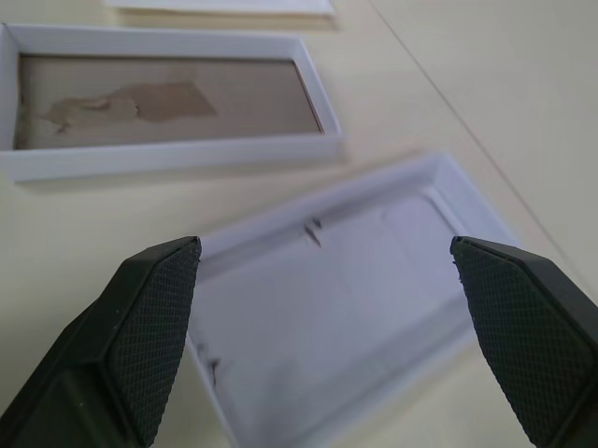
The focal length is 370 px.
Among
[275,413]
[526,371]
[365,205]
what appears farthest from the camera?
[365,205]

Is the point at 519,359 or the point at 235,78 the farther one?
the point at 235,78

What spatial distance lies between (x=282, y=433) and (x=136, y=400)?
10.7 cm

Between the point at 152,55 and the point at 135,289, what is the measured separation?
0.226 metres

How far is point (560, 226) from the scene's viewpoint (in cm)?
25.3

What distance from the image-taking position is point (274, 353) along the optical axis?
16.7 cm

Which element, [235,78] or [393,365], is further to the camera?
[235,78]

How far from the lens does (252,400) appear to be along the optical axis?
156 millimetres

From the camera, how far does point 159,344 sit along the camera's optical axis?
0.073m

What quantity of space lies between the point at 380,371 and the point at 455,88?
24.7 cm

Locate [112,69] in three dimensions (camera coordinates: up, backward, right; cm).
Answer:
(9.9, -23.3, -11.6)

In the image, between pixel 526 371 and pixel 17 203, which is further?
pixel 17 203

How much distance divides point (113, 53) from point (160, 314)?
0.743 ft

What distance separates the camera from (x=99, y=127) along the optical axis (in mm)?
209

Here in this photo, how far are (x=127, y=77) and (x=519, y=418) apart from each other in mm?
257

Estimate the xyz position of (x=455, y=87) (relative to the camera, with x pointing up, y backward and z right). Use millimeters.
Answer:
(116, -309, 136)

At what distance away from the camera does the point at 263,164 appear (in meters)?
0.222

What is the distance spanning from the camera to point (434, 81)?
0.307 metres

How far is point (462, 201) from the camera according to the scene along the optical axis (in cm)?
24.2

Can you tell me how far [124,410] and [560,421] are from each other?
0.243 feet

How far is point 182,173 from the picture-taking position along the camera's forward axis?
0.678 feet

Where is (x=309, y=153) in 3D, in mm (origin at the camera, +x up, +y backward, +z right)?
(44, -232, 10)

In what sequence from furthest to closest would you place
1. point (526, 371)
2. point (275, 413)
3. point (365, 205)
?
point (365, 205)
point (275, 413)
point (526, 371)
